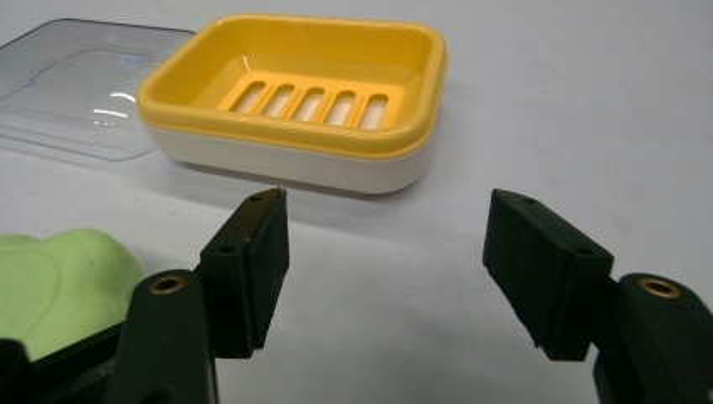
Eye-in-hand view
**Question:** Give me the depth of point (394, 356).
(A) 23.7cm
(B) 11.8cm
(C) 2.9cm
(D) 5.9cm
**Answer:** (B)

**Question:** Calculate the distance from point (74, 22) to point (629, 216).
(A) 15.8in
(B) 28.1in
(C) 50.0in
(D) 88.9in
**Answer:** (A)

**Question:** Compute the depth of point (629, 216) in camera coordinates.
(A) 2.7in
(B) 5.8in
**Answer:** (B)

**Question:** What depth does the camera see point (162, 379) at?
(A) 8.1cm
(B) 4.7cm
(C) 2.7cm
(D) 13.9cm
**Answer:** (B)

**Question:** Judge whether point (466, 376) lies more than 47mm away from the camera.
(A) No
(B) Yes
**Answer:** (B)

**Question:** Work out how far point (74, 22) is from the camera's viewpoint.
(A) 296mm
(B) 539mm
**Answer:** (A)

